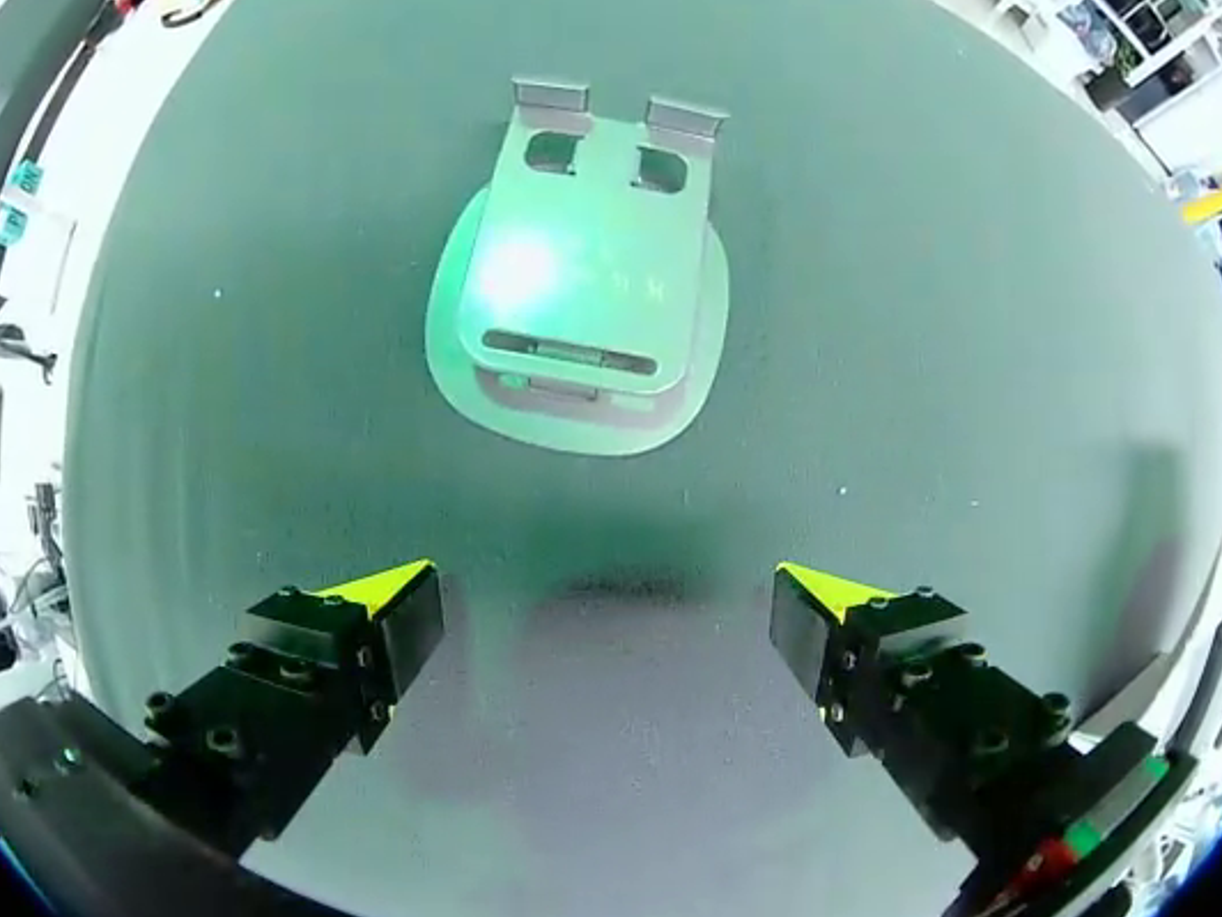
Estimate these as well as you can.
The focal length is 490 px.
<question>I'd like to know the width of the metal phone stand. (Unit: centimetres) Spell it out.</question>
<answer>eight centimetres</answer>
<question>Estimate depth: the metal phone stand. (Unit: centimetres) Spell it out.</question>
<answer>eleven centimetres</answer>
